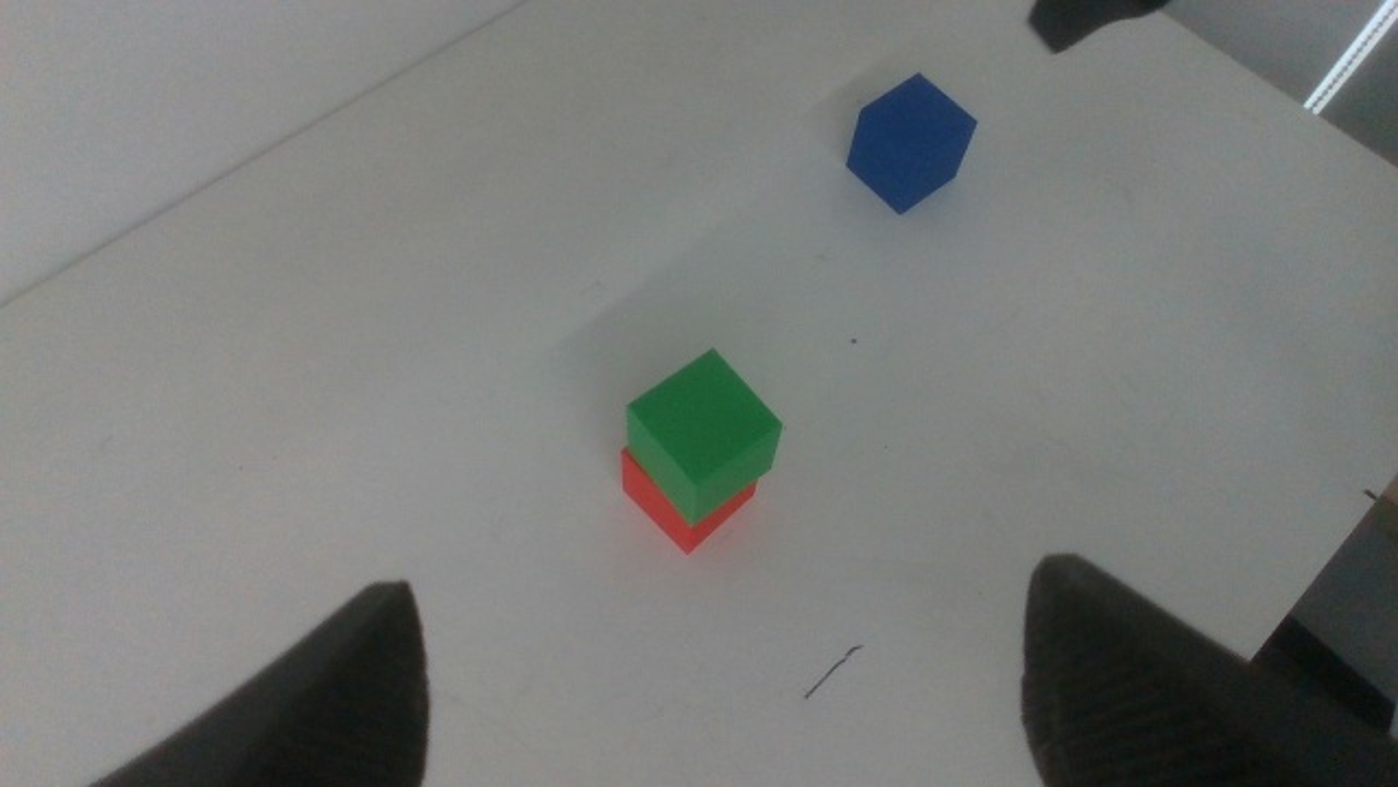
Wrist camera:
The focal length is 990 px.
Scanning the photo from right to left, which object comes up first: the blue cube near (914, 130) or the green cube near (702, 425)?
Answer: the blue cube
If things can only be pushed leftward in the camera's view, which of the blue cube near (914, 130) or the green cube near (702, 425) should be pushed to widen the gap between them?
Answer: the green cube
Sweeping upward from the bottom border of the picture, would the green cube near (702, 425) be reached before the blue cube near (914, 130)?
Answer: yes
